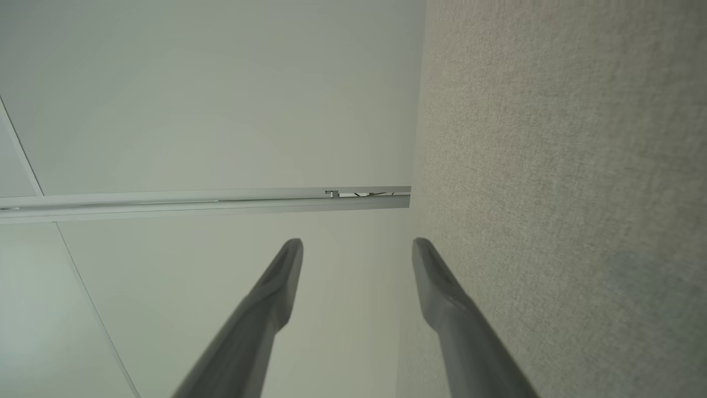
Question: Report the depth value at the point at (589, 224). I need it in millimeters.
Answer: 117 millimeters

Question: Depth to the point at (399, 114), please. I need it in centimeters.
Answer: 67.4 centimeters

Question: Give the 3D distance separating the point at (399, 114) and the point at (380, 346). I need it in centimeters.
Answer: 74.6 centimeters

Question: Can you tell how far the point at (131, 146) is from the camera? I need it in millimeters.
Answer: 651 millimeters

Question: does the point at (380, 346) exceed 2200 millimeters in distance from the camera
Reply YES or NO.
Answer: NO

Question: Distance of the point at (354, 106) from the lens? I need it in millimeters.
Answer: 658 millimeters

